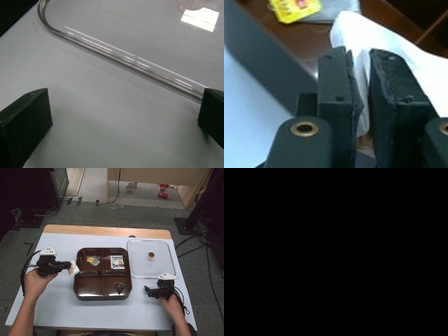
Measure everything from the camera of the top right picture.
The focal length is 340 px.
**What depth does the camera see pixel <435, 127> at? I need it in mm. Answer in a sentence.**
Looking through the camera, pixel <435, 127> is about 72 mm away.

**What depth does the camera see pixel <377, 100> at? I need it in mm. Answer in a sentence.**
Looking through the camera, pixel <377, 100> is about 88 mm away.

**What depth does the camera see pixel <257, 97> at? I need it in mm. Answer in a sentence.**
Looking through the camera, pixel <257, 97> is about 214 mm away.

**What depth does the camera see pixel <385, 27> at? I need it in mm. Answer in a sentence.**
Looking through the camera, pixel <385, 27> is about 258 mm away.

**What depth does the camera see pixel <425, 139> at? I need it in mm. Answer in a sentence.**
Looking through the camera, pixel <425, 139> is about 72 mm away.

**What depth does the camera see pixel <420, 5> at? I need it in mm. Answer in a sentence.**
Looking through the camera, pixel <420, 5> is about 250 mm away.

